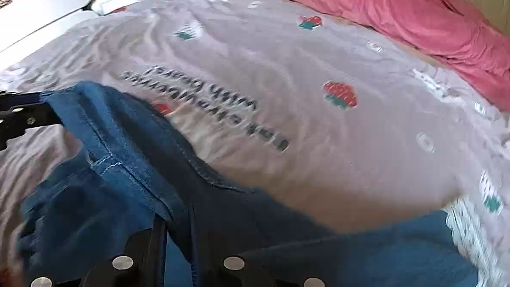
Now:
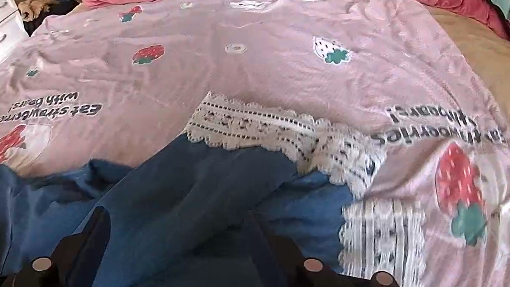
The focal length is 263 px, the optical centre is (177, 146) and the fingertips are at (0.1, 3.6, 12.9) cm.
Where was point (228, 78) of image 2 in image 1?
[419, 184]
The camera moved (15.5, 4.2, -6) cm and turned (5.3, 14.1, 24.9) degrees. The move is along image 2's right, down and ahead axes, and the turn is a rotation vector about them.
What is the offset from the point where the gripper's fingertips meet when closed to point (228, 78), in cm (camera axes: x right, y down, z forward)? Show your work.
Match in image 1: (419, 184)
Lens distortion: too large to triangulate
Depth: about 32.8 cm
Right of the camera: about 6.5 cm
Down from the camera: about -8.7 cm
Offset = (right, down, depth) - fingertips = (6.5, -8.7, 32.8) - (0.1, 3.6, 12.9) = (6.4, -12.3, 19.9) cm
If I closed now, would that point be between the fingertips? no
